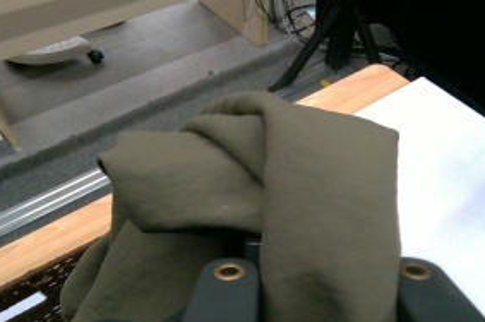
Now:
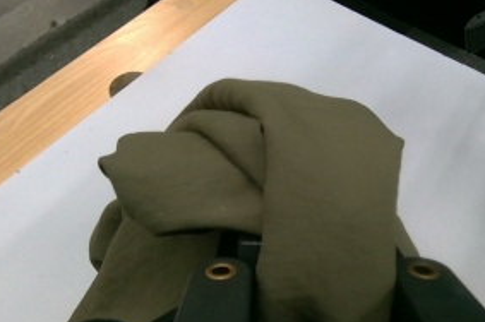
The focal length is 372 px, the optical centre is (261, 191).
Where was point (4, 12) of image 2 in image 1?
[177, 58]
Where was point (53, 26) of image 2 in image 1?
[210, 74]
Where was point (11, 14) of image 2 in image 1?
[181, 60]
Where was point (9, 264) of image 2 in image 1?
hidden
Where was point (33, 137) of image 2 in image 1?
hidden
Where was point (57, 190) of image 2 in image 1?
hidden
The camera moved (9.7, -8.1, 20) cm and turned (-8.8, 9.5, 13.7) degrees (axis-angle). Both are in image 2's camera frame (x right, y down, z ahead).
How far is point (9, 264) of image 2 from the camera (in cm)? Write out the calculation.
In image 1: hidden, so can't triangulate
Estimated depth ≈ 29.6 cm
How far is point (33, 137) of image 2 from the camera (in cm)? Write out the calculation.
In image 1: hidden, so can't triangulate
Estimated depth ≈ 37.8 cm
